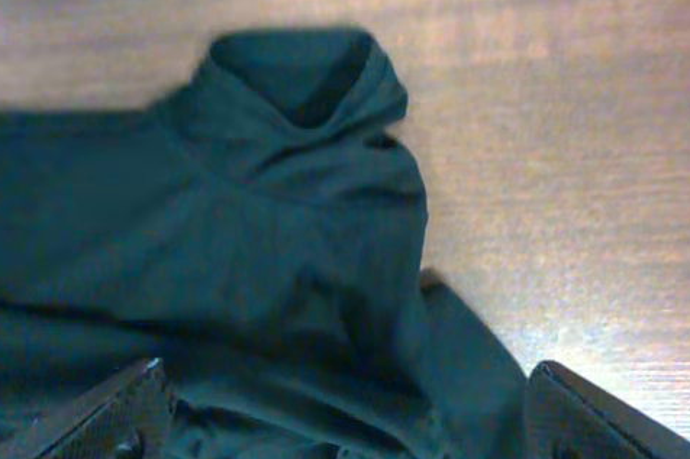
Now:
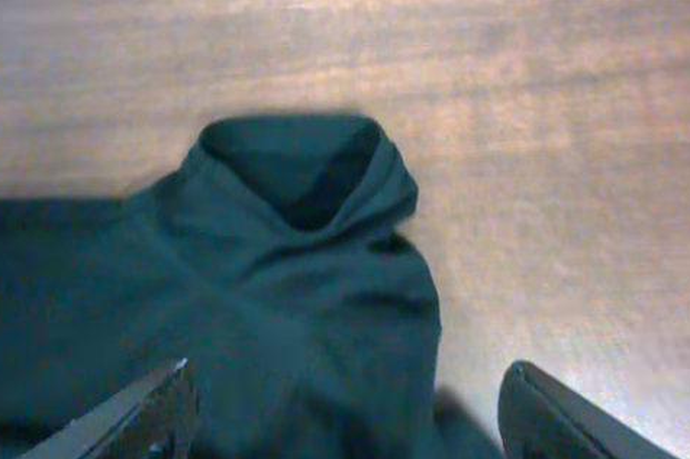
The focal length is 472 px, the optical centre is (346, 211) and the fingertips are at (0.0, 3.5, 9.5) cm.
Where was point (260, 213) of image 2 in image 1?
[267, 117]
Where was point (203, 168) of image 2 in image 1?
[214, 79]
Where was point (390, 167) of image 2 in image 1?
[382, 75]
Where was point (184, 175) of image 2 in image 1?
[196, 86]
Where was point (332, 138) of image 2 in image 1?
[330, 51]
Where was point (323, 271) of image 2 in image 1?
[323, 164]
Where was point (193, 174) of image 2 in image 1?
[204, 85]
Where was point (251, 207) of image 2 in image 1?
[259, 112]
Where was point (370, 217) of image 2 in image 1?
[364, 119]
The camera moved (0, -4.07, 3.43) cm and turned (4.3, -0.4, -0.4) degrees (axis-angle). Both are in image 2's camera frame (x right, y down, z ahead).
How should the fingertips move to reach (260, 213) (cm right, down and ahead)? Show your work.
Match in image 1: (267, 117)
Lens distortion: small
With the camera's turn undone = (267, 117) rotated by (-4.3, 0.4, 0.4) degrees = (272, 153)
Disparity in y = 153 - 213 = -60 px
Pixels from centre = 153 - 211 = -58 px
Depth = (focal length * move down - pixels from centre * move ahead) / disparity = (472 * (-4.07) - (-58) * 3.43) / (-60) = (-1921.04 - (-198.94)) / (-60) = -1722.1 / (-60) = 28.7 cm
Right of the camera = (x - centre x) * depth / focal length = (260 - 346) * 28.7 / 472 = -5.2 cm
Down from the camera = (y - centre y) * depth / focal length = (213 - 211) * 28.7 / 472 = 0.1 cm
Offset = (right, down, depth) - fingertips = (-5.2, 0.1, 28.7) - (0.0, 3.5, 9.5) = (-5.2, -3.4, 19.2) cm
Would closing now pinch that exact spot? no
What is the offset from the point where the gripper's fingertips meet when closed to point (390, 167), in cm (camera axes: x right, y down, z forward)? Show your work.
Match in image 1: (382, 75)
Lens distortion: small
With the camera's turn undone = (382, 75) rotated by (-4.3, 0.4, 0.4) degrees = (385, 113)
Disparity in y = 113 - 167 = -54 px
Pixels from centre = 113 - 211 = -98 px
Depth = (focal length * move down - pixels from centre * move ahead) / disparity = (472 * (-4.07) - (-98) * 3.43) / (-54) = (-1921.04 - (-336.14)) / (-54) = -1584.9 / (-54) = 29.4 cm
Right of the camera = (x - centre x) * depth / focal length = (390 - 346) * 29.4 / 472 = 2.7 cm
Down from the camera = (y - centre y) * depth / focal length = (167 - 211) * 29.4 / 472 = -2.7 cm
Offset = (right, down, depth) - fingertips = (2.7, -2.7, 29.4) - (0.0, 3.5, 9.5) = (2.7, -6.2, 19.9) cm
Would closing now pinch that exact spot? no
